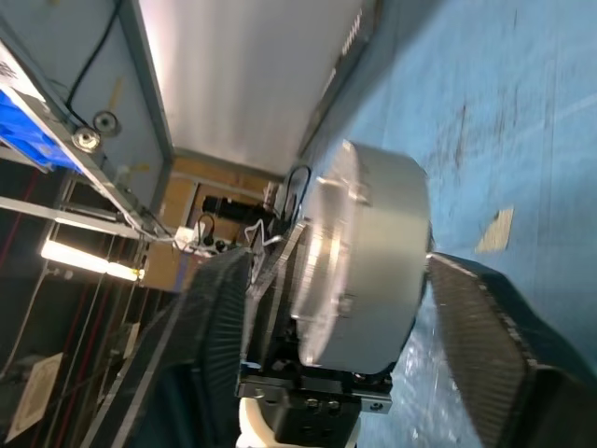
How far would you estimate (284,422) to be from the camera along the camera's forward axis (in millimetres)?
153

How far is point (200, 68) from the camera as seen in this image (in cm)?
81.7

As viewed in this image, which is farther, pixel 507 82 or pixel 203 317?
pixel 507 82

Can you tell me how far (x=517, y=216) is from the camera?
0.620ft

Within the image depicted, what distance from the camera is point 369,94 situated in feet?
1.65

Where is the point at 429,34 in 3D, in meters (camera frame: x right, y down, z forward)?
(0.132, -0.190, 0.356)

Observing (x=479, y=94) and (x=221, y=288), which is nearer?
(x=221, y=288)

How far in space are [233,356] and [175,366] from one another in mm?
19

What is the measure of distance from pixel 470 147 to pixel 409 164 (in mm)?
163

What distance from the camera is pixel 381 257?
0.303 ft

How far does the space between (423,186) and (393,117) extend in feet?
1.06

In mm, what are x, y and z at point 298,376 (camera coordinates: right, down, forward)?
(2, 63, 155)

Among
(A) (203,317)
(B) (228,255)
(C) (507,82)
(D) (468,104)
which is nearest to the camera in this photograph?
(A) (203,317)

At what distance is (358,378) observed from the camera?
0.535 feet

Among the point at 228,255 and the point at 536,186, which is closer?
the point at 228,255

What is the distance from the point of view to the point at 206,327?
0.07m

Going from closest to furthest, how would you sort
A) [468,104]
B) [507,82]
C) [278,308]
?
[278,308] → [507,82] → [468,104]

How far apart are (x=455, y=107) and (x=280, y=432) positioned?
0.25m

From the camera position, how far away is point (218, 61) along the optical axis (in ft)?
2.60

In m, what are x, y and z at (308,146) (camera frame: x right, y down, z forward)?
(0.035, -0.202, 0.909)

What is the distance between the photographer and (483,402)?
72mm

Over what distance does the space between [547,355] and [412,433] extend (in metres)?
0.20

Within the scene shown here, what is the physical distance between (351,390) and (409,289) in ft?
0.28
